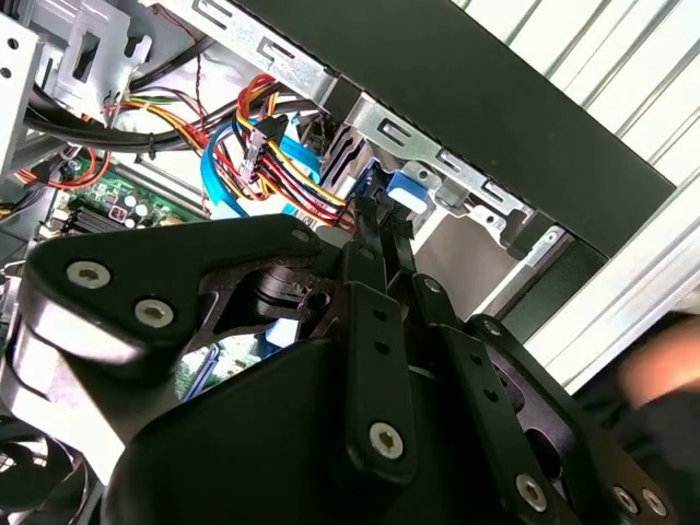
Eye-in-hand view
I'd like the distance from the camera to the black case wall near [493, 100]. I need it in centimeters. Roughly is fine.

14 cm

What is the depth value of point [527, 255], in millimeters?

178 mm

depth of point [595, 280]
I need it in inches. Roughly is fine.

15 in

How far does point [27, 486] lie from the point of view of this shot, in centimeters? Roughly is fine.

32 cm

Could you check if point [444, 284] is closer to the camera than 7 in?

no

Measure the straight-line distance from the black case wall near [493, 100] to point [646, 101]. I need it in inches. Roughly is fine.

10 in

